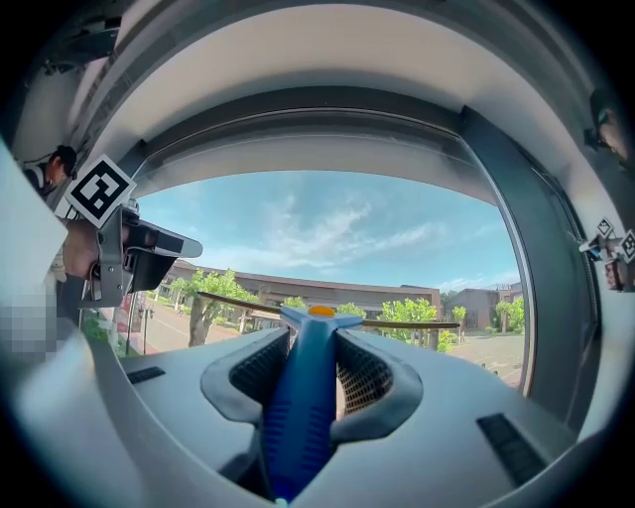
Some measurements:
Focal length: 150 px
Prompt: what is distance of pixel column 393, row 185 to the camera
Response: ~521 millimetres

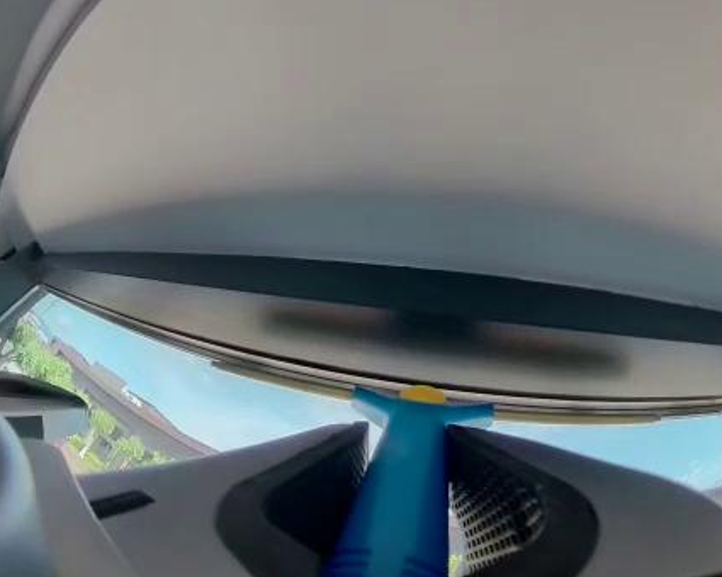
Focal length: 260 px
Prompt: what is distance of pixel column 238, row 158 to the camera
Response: ~180 millimetres

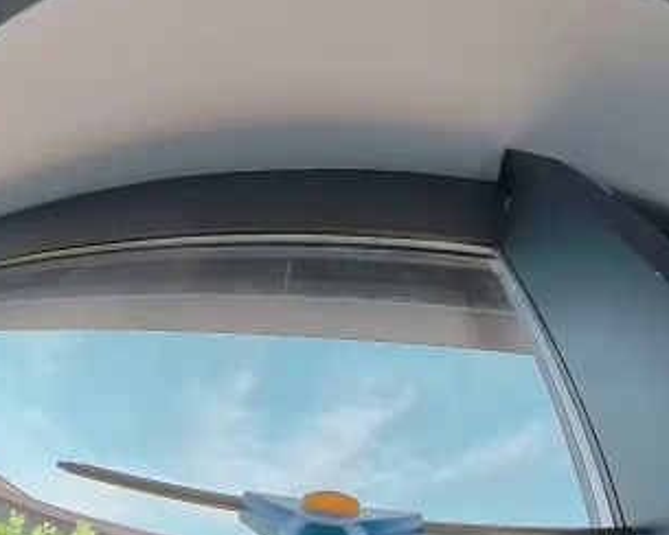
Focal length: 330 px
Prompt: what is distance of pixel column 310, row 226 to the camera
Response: ~466 millimetres

